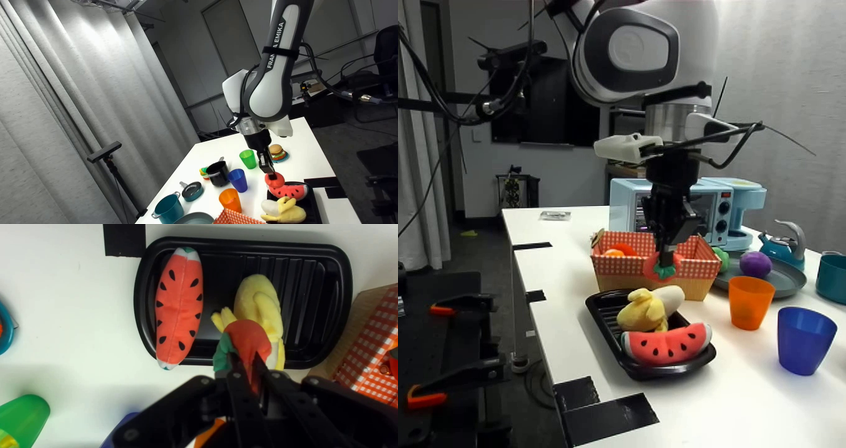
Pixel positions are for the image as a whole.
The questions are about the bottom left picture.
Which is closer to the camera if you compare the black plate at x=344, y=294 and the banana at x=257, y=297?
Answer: The banana.
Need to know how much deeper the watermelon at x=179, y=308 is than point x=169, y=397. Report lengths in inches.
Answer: 5.5 inches.
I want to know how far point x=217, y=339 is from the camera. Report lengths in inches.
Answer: 12.5 inches.
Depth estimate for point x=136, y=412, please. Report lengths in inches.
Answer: 14.2 inches.
